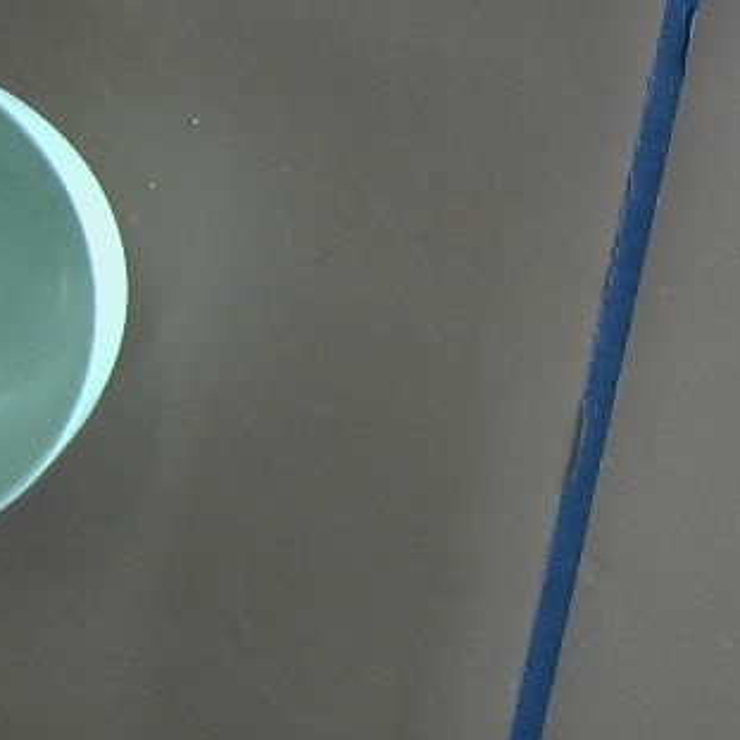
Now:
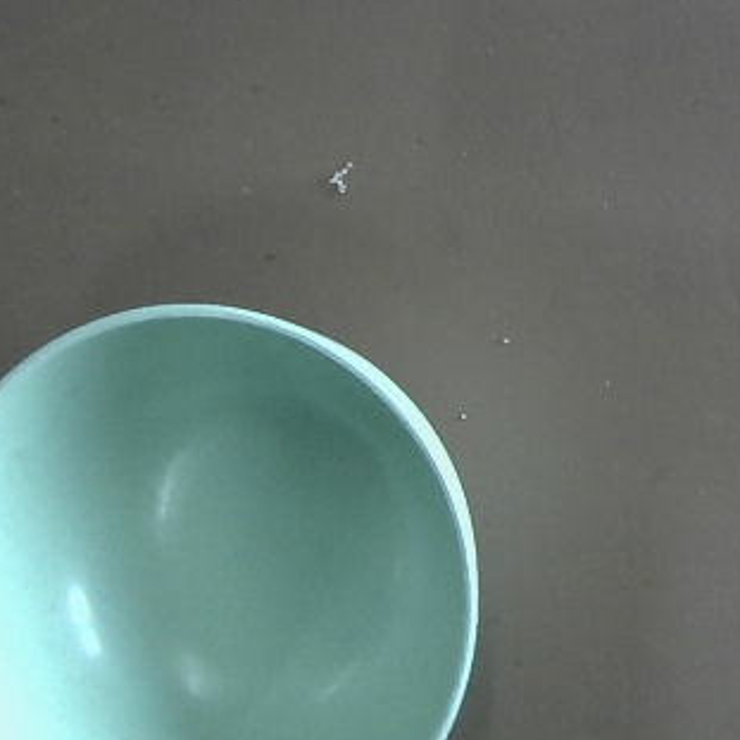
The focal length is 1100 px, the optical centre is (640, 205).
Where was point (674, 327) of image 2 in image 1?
[350, 122]
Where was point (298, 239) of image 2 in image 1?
[10, 9]
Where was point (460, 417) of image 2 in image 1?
[149, 187]
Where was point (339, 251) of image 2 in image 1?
[47, 23]
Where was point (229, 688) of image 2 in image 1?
out of view
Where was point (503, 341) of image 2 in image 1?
[193, 121]
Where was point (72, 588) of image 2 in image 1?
out of view
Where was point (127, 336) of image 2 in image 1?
out of view
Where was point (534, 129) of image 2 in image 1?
out of view
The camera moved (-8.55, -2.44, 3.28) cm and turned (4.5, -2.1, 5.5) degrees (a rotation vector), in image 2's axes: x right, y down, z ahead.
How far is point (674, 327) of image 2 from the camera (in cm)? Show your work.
Same point in image 1: (350, 122)
Lens distortion: small
Without the rotation = (350, 122) rotated by (-4.5, 2.1, -5.5) degrees = (391, 235)
Disparity in x = 391 − 674 = -283 px
Pixels from centre = 391 − 640 = -249 px
Depth = (focal length × move right − pixels from centre × move ahead) / disparity = (1100 × (-8.55) − (-249) × 3.28) / (-283) = (-9405 − (-816.72)) / (-283) = -8588.28 / (-283) = 30.3 cm
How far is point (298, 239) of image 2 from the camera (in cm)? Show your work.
Same point in image 1: (10, 9)
Lens distortion: small
Without the rotation = (10, 9) rotated by (-4.5, 2.1, -5.5) degrees = (56, 157)
Disparity in x = 56 − 298 = -242 px
Pixels from centre = 56 − 640 = -584 px
Depth = (focal length × move right − pixels from centre × move ahead) / disparity = (1100 × (-8.55) − (-584) × 3.28) / (-242) = (-9405 − (-1915.52)) / (-242) = -7489.48 / (-242) = 30.9 cm
